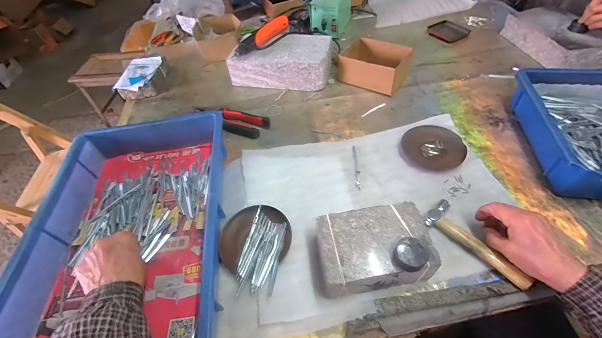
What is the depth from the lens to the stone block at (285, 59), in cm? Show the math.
Edges: (225, 61), (331, 65)
Physical span parallel to the image plane ≈ 28.0 cm
Span in pixels = √((331 - 225)² + (65 - 61)²) = 106 px
Focal length ≈ 270 px
Depth = focal length × physical span / span in pixels = 270 × 28.0 / 106 = 71.3 cm
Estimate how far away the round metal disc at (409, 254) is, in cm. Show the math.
Edges: (393, 254), (429, 254)
Physical span parallel to the image plane ≈ 4.5 cm
Span in pixels = 429 - 393 = 36 px
Depth = focal length × physical span / span in pixels = 270 × 4.5 / 36 = 33.8 cm
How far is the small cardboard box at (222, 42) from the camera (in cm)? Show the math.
Edges: (216, 16), (216, 62)
Physical span parallel to the image plane ≈ 14.6 cm
Span in pixels = 62 - 16 = 46 px
Depth = focal length × physical span / span in pixels = 270 × 14.6 / 46 = 85.7 cm
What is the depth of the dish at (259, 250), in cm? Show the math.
Edges: (254, 205), (254, 292)
Physical span parallel to the image plane ≈ 13.8 cm
Span in pixels = 292 - 205 = 87 px
Depth = focal length × physical span / span in pixels = 270 × 13.8 / 87 = 42.8 cm
